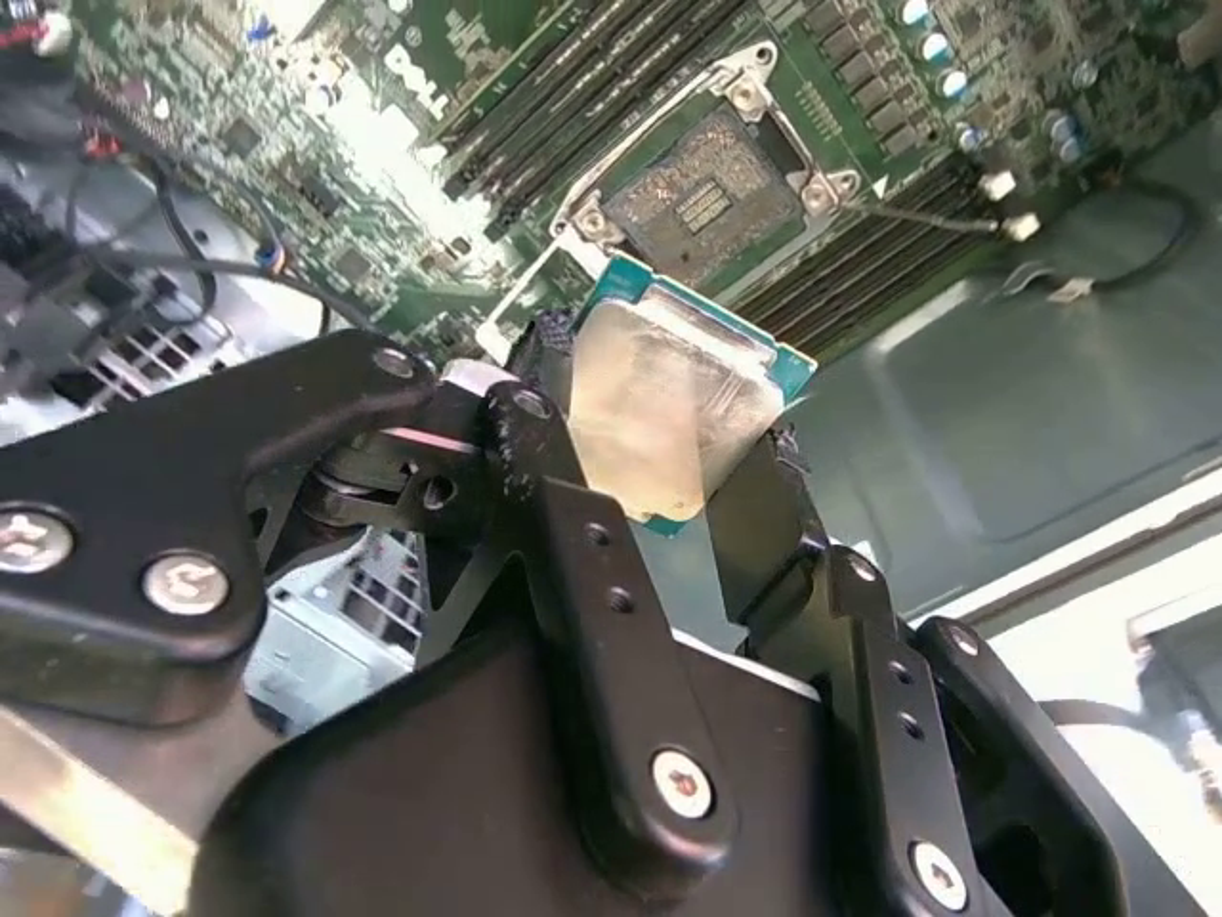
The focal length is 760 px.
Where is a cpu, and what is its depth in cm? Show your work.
Location: (669, 409)
Endpoints: (571, 352), (745, 451)
Span in the image = √((745 − 571)² + (451 − 352)²) = 200 px
True span ≈ 4.0 cm
Distance from the camera = focal length × true span / span in the image = 760 × 4.0 / 200 = 15.2 cm
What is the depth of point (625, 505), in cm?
15.7
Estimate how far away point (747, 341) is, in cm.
14.1
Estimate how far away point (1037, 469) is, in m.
0.224
